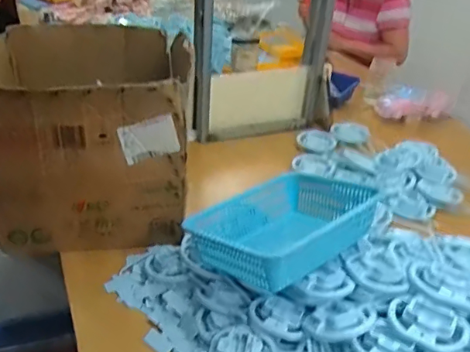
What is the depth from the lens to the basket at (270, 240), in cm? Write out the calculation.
Edges: (209, 267), (370, 187)
Physical size parallel to the image plane: about 31.3 cm
Size in the image = sqrt((370 - 209)^2 + (267 - 187)^2) = 180 px
Focal length: about 480 px
Distance = focal length * physical size / size in the image = 480 * 31.3 / 180 = 83.5 cm
